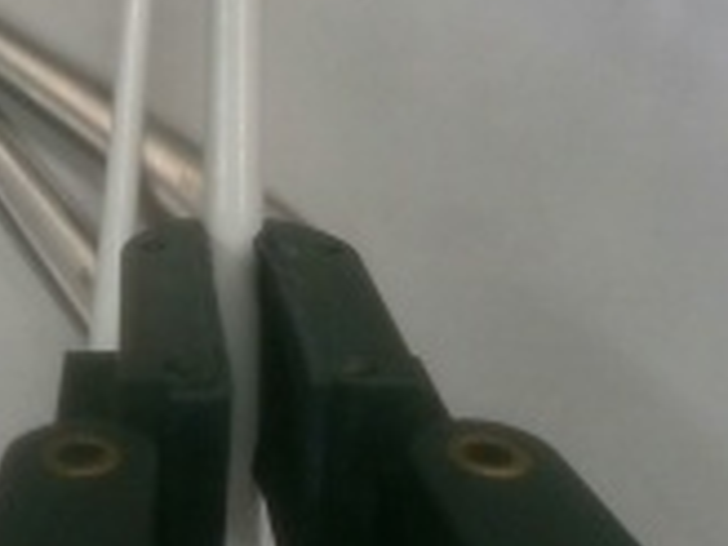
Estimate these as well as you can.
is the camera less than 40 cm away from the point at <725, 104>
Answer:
Yes.
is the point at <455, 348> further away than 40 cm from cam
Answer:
No.
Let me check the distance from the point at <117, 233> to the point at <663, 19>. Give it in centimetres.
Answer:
~11.3 cm.
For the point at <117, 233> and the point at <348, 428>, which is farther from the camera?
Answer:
The point at <117, 233>.
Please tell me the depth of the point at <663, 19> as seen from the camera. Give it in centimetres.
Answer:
~20.0 cm.
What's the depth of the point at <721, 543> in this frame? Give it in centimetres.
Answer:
~17.3 cm.
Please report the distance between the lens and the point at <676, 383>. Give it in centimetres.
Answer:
~18.0 cm.
